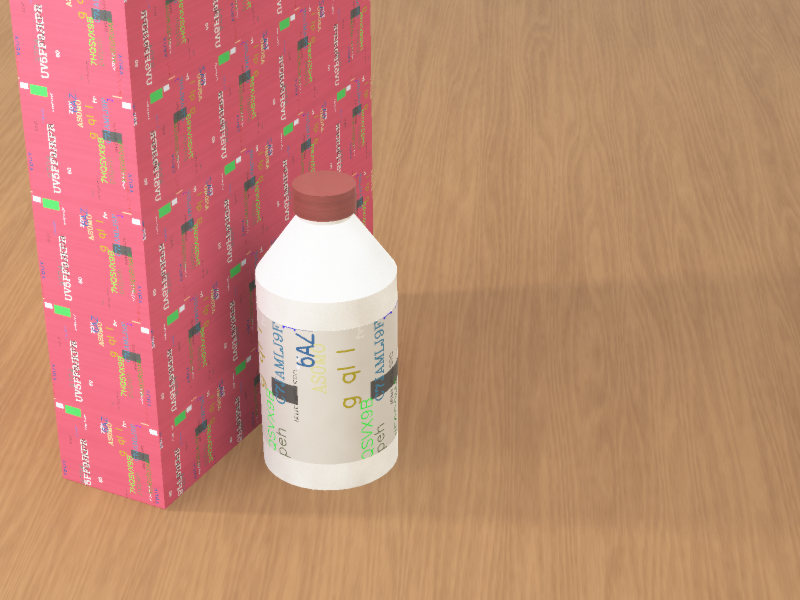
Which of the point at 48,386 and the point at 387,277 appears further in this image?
the point at 48,386

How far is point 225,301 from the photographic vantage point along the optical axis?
83.4cm

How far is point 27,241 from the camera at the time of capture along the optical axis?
1091 mm

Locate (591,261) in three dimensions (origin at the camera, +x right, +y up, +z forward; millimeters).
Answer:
(119, 24, 1062)

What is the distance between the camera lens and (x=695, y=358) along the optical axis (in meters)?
0.954

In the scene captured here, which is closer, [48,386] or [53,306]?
[53,306]

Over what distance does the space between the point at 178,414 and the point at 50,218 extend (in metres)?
0.112

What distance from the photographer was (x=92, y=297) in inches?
30.98

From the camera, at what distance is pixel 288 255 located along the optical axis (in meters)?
0.800

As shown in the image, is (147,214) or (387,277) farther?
(387,277)

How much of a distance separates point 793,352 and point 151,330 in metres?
0.379

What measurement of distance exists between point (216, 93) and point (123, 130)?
65 mm

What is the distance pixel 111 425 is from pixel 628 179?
48.5 centimetres

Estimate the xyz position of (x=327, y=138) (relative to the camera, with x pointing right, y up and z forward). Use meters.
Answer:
(-0.038, 0.084, 0.893)

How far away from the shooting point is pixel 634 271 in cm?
105.0

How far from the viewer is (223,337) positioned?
83.9cm

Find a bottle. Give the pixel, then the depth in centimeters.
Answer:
[328,342], 80.1 centimeters

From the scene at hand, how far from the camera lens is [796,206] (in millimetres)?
1134
